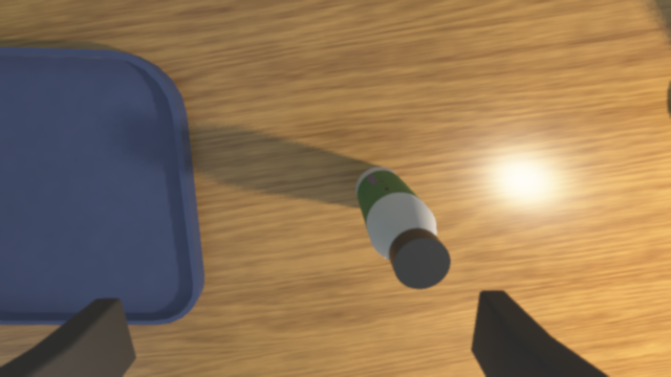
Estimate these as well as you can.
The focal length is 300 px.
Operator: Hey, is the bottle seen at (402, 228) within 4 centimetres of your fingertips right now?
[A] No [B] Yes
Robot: A
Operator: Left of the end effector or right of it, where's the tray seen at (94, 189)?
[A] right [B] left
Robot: B
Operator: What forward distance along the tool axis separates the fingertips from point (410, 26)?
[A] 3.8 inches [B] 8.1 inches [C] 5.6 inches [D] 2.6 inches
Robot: B
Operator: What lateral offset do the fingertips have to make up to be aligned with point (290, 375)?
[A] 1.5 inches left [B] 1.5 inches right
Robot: A
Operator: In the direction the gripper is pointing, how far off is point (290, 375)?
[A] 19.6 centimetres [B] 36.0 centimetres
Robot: A
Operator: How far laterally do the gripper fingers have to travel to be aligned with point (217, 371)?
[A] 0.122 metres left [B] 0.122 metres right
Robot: A
